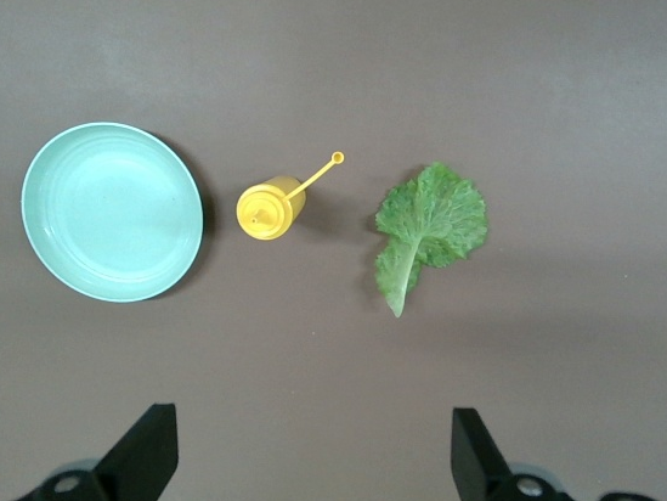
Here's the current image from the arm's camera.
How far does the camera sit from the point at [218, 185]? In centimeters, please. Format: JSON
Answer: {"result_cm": 53.7}
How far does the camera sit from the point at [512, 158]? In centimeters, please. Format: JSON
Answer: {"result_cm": 52.1}
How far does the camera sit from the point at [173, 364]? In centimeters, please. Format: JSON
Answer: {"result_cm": 58.7}
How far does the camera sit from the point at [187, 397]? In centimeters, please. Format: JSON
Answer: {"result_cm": 59.6}
